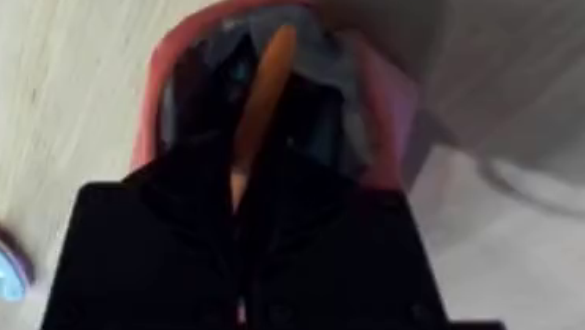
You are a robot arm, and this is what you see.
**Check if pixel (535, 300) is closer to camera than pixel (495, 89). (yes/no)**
No

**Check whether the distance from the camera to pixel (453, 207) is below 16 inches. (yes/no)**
Yes

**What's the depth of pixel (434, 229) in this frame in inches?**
10.3 inches

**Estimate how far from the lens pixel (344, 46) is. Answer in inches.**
8.2 inches

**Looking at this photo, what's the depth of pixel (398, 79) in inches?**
8.2 inches

